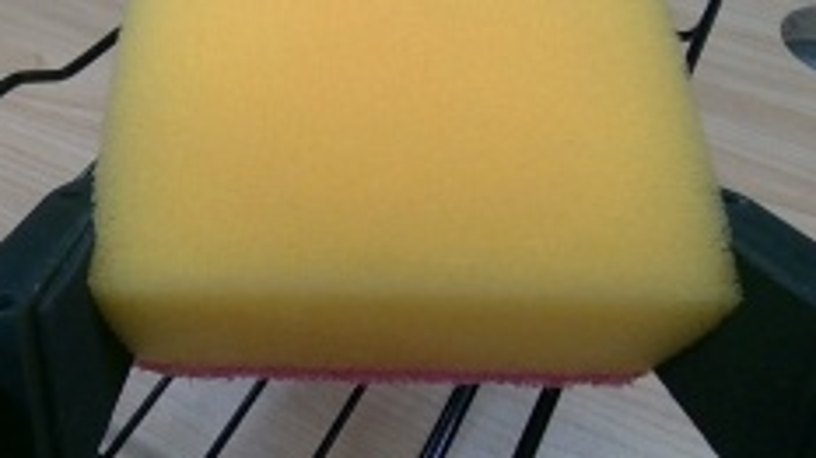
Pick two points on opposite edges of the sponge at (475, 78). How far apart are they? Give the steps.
Real span ≈ 6.4 cm
Edges: (117, 78), (684, 78)
Span in pixels = 684 − 117 = 567 px
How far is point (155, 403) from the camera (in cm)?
19.0
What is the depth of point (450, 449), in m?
0.182
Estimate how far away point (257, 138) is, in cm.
8.1
